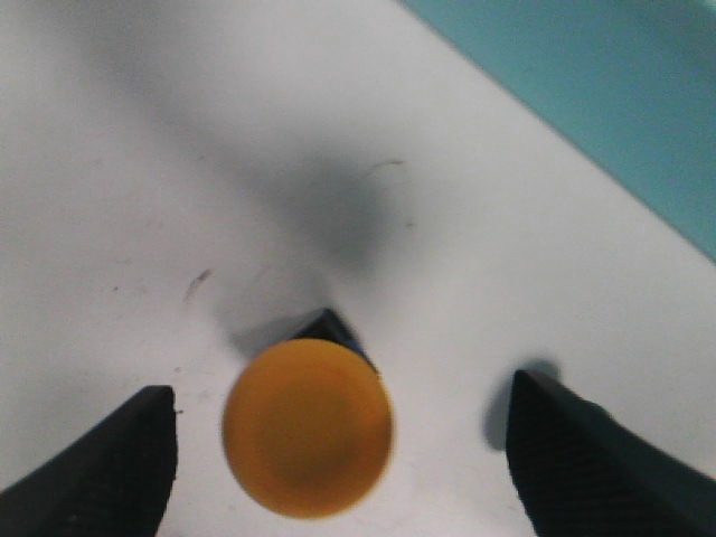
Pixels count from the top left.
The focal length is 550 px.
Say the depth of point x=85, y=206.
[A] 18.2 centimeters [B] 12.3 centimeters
[A] 18.2 centimeters
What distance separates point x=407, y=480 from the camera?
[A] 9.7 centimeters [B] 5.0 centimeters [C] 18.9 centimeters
[C] 18.9 centimeters
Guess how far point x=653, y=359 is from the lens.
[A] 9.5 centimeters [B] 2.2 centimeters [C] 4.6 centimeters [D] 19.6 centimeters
[D] 19.6 centimeters
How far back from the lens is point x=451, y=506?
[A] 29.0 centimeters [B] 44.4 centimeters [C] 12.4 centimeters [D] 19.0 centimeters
[D] 19.0 centimeters
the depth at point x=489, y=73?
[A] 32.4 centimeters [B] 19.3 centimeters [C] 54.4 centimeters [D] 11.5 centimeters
[B] 19.3 centimeters
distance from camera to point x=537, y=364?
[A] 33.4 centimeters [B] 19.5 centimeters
[B] 19.5 centimeters
